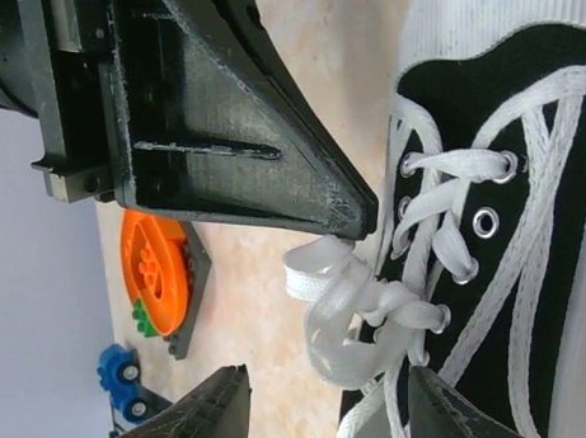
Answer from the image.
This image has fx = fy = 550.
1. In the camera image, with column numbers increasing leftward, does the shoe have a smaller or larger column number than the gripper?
smaller
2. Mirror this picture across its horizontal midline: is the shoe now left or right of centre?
right
